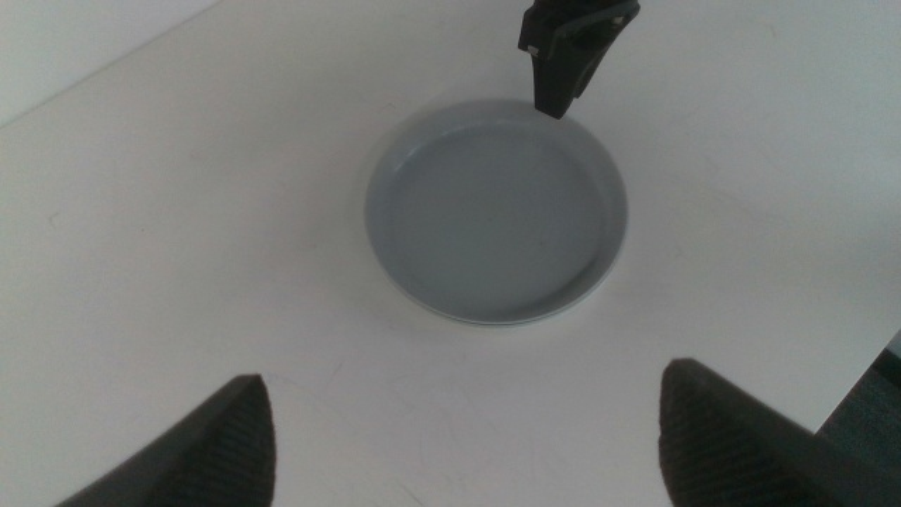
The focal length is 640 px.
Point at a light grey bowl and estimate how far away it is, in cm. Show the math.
Pixel: (496, 195)
Opposite edges: (366, 212), (625, 212)
Apparent size = 625 - 366 = 259 px
Physical size ≈ 18.9 cm
Distance = focal length × physical size / apparent size = 640 × 18.9 / 259 = 46.7 cm
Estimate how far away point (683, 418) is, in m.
0.107
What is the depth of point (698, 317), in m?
0.432
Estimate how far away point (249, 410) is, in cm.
10.6
